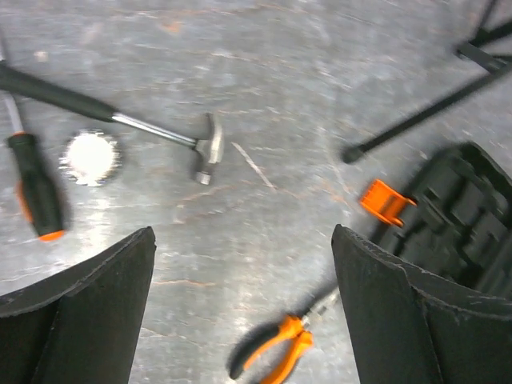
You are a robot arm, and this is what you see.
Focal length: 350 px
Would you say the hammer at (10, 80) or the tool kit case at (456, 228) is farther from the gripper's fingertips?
tool kit case

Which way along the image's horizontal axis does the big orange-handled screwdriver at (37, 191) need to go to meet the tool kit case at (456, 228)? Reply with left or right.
right

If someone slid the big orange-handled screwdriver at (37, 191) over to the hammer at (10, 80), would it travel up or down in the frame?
up

